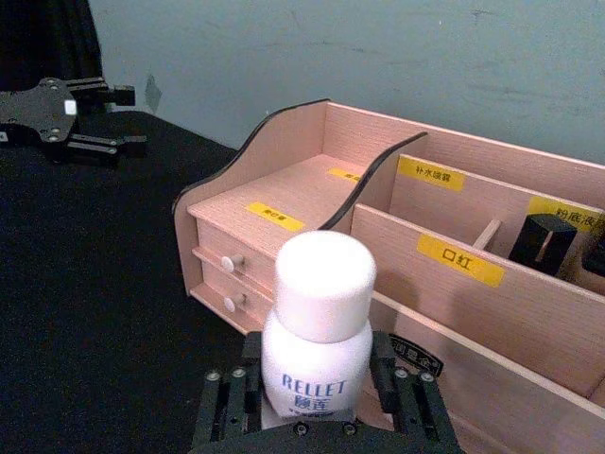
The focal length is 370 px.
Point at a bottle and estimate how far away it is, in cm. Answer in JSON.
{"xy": [318, 330], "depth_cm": 11.9}
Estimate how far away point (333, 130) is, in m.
0.38
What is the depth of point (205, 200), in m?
0.29
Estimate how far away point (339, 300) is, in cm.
11.3
